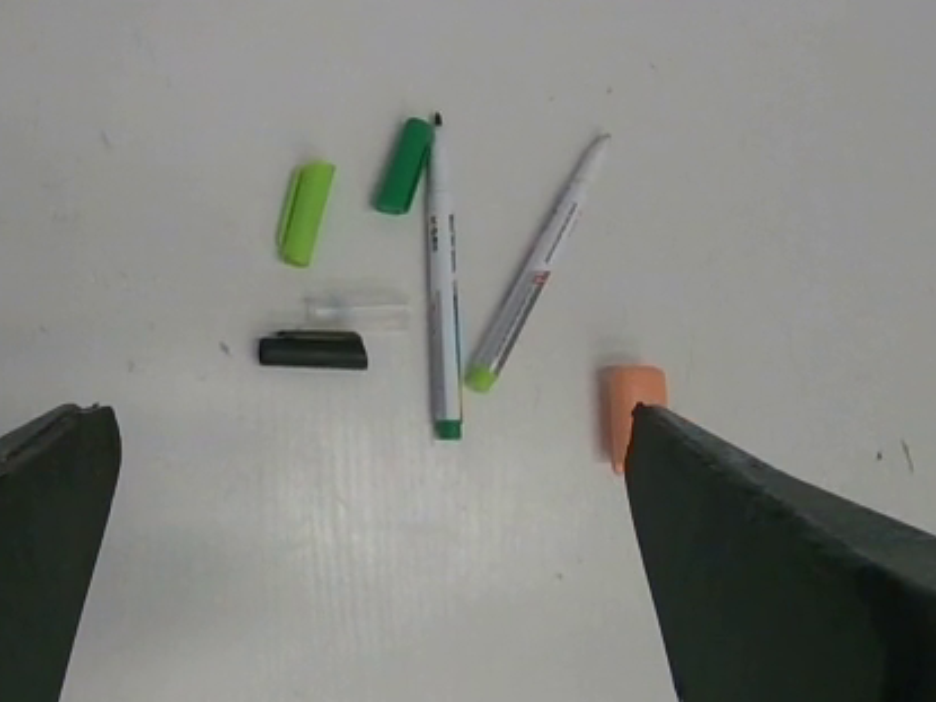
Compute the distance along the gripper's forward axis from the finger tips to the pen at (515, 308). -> 6.1 inches
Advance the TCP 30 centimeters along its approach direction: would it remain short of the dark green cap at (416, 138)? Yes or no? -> No
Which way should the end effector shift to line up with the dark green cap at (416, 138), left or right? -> Right
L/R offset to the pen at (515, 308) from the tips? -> 2.3 inches to the right
